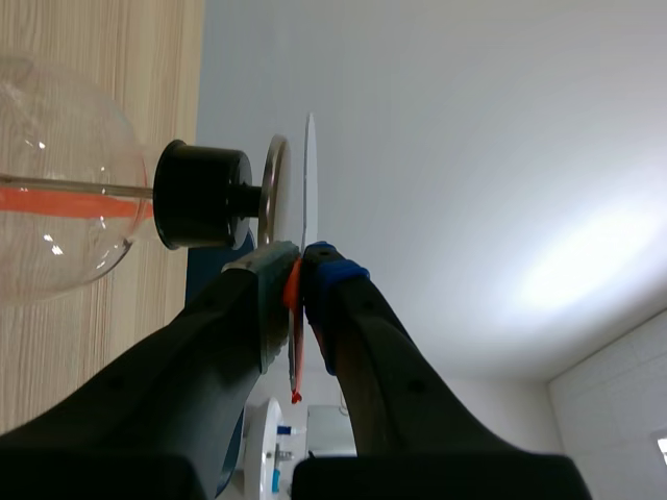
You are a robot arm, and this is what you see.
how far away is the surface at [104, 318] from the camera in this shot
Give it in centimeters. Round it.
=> 33 cm
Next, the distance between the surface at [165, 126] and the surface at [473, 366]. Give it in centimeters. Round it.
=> 246 cm
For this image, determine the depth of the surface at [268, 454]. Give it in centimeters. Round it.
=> 221 cm
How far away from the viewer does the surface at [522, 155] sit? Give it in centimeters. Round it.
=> 119 cm
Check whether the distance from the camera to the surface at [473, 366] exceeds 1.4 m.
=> yes
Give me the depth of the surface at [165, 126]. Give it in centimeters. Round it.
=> 42 cm
